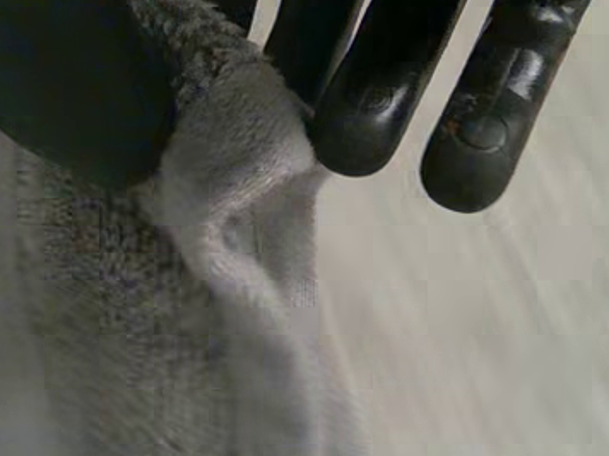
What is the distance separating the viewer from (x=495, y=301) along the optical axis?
0.563 m

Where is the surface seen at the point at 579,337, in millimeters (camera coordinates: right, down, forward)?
(217, 86, 555)

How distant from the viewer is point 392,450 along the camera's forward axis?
1.920 feet

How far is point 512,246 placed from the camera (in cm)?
55.7

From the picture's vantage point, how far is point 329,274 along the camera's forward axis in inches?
22.90

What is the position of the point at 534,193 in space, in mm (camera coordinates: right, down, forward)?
(183, -28, 551)

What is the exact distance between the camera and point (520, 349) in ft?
1.847

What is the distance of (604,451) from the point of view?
560mm

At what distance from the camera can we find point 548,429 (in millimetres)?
565

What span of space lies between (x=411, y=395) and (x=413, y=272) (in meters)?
0.104

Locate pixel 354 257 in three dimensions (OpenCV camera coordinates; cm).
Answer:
(4.2, 2.4, 57.6)

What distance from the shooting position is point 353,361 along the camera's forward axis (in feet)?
1.915

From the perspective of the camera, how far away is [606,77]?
1.757ft
